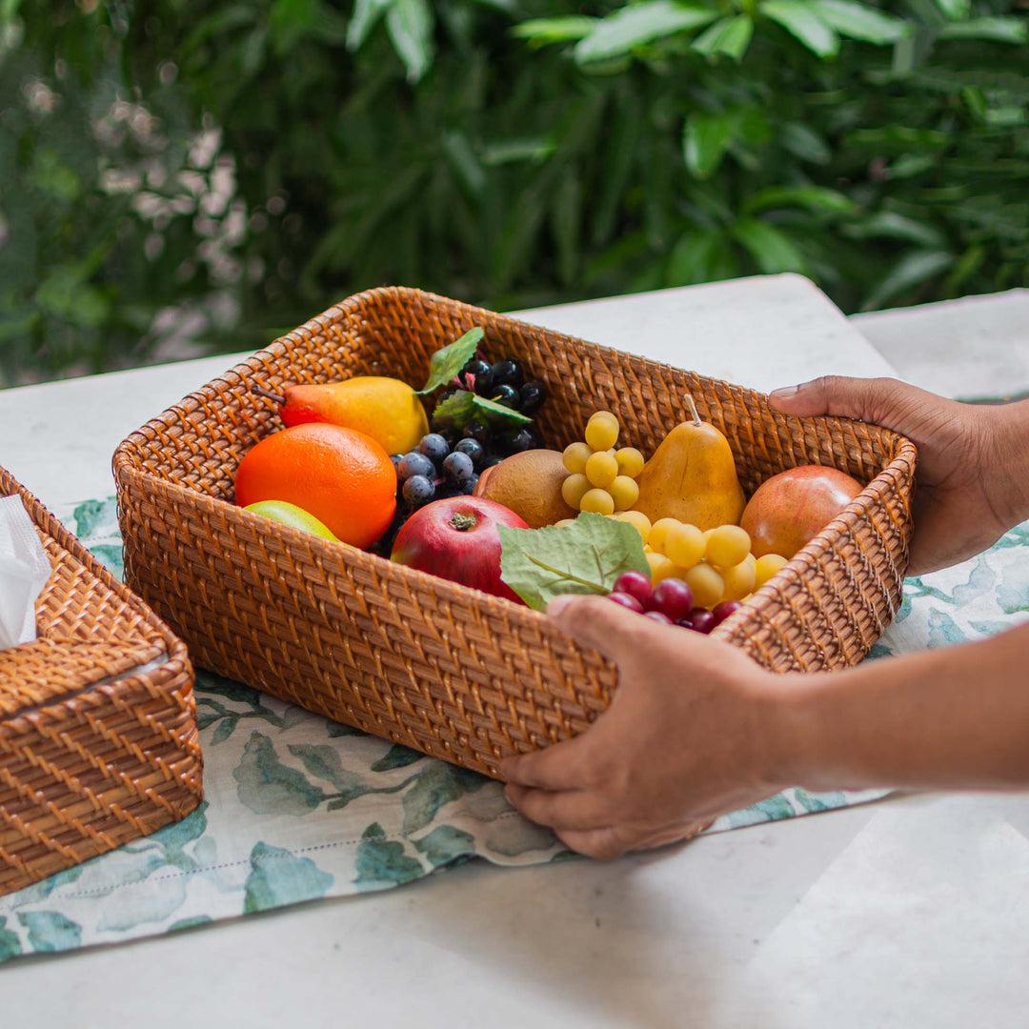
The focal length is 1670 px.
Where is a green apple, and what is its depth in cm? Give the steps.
Location: (292, 516)
Opposite edges: (247, 504), (338, 539)
Size in pixels = √((338 − 247)² + (539 − 504)²) = 97 px
Physical size ≈ 4.5 cm
Distance = focal length × physical size ÷ size in pixels = 1670 × 4.5 ÷ 97 = 77.5 cm
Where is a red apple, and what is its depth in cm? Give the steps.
Location: (459, 542)
Opposite edges: (399, 531), (499, 551)
Size in pixels = √((499 − 399)² + (551 − 531)²) = 102 px
Physical size ≈ 4.6 cm
Distance = focal length × physical size ÷ size in pixels = 1670 × 4.6 ÷ 102 = 75.3 cm
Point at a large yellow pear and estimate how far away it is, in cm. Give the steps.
Location: (360, 409)
Opposite edges: (264, 394), (428, 421)
Size in pixels = √((428 − 264)² + (421 − 394)²) = 166 px
Physical size ≈ 8.7 cm
Distance = focal length × physical size ÷ size in pixels = 1670 × 8.7 ÷ 166 = 87.5 cm
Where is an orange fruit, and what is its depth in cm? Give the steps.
Location: (324, 477)
Opposite edges: (244, 454), (394, 500)
Size in pixels = √((394 − 244)² + (500 − 454)²) = 157 px
Physical size ≈ 7.6 cm
Distance = focal length × physical size ÷ size in pixels = 1670 × 7.6 ÷ 157 = 80.8 cm
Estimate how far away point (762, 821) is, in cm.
71.6
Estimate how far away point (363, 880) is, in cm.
69.4
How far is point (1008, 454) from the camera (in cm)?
80.3
